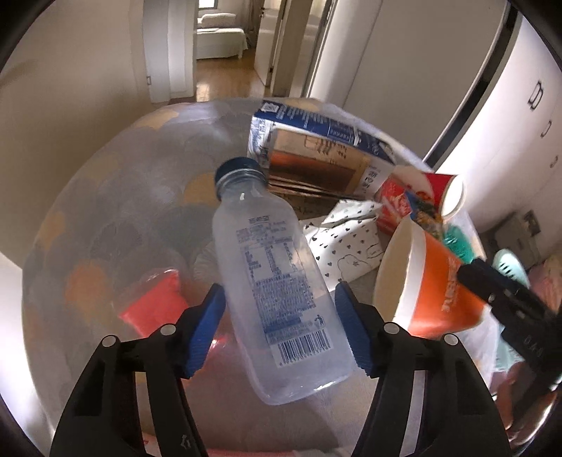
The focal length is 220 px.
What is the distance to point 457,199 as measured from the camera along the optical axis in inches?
6.90

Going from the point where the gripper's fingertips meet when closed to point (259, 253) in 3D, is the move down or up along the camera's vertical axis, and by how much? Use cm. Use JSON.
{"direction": "up", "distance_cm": 2.4}

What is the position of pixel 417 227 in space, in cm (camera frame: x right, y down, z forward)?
(10.6, -0.4, 14.4)

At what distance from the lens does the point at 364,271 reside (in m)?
0.164

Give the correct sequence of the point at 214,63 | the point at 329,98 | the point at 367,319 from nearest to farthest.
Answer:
the point at 367,319 → the point at 329,98 → the point at 214,63

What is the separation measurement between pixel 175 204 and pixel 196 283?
71 millimetres

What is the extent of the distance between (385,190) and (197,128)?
0.216 m

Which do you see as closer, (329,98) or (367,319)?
(367,319)

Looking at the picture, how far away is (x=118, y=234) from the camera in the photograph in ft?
0.469

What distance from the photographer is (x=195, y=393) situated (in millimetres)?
102

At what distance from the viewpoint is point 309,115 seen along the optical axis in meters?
0.166

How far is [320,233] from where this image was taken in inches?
6.00

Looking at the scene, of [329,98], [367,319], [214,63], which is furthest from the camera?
[214,63]

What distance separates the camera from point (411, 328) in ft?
0.388

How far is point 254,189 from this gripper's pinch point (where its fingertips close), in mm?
64

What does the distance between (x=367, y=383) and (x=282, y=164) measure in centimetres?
18.8

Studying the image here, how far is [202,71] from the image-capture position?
6.932ft

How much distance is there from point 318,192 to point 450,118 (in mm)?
522

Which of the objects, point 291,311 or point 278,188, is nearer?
point 291,311

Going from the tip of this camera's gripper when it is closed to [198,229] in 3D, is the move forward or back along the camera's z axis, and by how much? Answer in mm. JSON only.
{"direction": "forward", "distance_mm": 29}

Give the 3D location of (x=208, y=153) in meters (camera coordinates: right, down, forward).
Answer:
(-0.074, -0.079, 0.200)

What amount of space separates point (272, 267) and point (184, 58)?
2176 mm

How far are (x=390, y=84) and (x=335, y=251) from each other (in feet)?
2.508

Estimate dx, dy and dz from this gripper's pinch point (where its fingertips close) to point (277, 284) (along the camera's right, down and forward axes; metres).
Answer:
(-0.002, -0.010, -0.028)

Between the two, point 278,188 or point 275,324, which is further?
point 278,188

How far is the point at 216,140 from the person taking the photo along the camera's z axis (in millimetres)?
211

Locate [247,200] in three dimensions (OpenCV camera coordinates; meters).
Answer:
(-0.020, -0.019, 0.126)
